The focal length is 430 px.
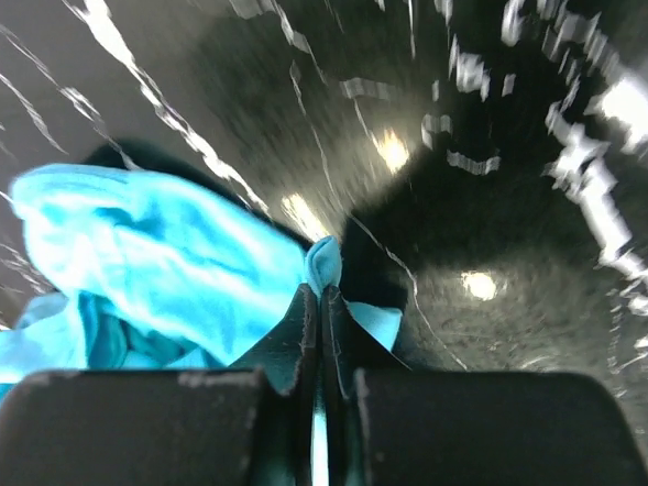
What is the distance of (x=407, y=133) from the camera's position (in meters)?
0.121

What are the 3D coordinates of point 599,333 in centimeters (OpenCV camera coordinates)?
(8.1, 2.7, 12.6)

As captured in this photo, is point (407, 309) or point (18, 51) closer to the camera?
point (407, 309)

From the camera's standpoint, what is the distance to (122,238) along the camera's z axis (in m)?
0.169

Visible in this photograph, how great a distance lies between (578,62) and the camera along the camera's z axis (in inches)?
3.78

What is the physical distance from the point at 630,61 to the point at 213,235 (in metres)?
0.136

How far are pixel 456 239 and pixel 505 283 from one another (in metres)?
0.020

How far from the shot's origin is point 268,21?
12.2cm

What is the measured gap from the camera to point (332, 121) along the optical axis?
129 millimetres

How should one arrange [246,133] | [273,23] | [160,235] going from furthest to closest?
[160,235]
[246,133]
[273,23]

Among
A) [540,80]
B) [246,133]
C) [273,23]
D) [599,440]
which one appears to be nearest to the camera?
[599,440]

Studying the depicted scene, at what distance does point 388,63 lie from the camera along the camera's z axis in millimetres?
114

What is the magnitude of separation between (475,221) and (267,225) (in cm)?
7.4

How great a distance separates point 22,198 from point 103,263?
4.4 centimetres

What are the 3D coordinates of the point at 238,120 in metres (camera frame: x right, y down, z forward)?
(-0.029, -0.041, 0.143)

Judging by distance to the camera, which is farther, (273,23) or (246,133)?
(246,133)

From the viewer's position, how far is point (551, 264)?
12.2 centimetres

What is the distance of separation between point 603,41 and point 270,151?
0.095 meters

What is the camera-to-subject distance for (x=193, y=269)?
0.168 m

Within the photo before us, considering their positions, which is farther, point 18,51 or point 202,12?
point 18,51

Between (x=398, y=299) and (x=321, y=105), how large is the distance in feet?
0.233

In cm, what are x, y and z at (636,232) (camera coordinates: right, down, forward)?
(7.9, -0.3, 10.8)

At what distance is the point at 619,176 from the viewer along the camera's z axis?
104 millimetres
